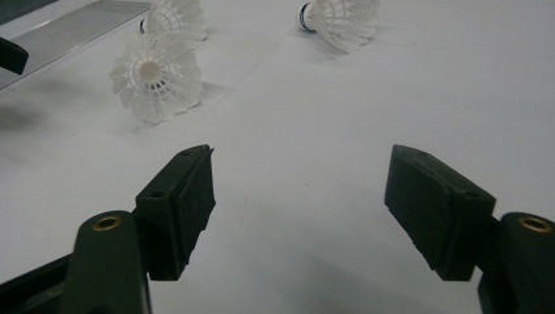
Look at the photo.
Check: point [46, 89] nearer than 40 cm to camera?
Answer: Yes
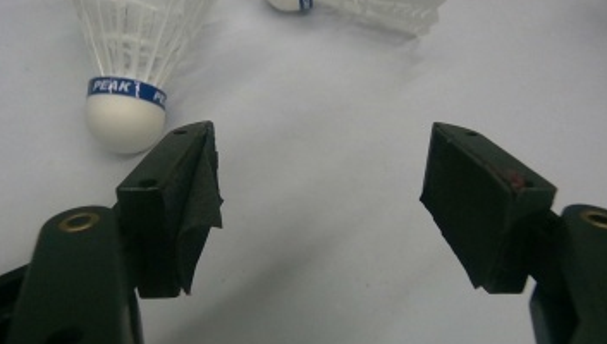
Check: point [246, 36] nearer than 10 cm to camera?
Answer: No
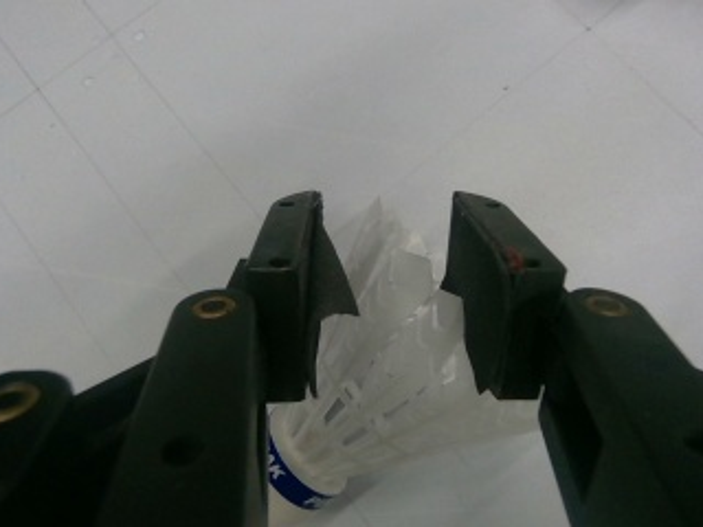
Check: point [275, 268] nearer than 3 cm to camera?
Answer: No
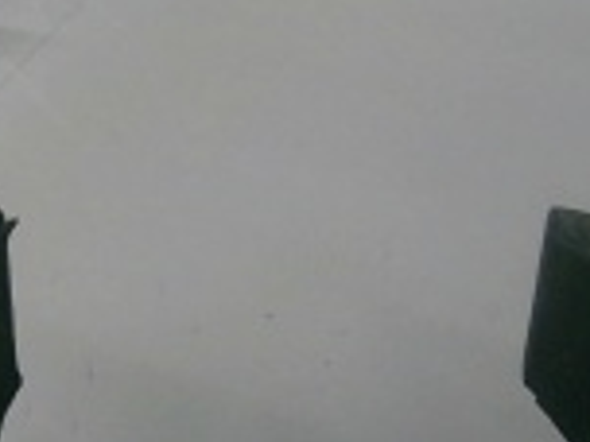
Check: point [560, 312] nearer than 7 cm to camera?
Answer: No
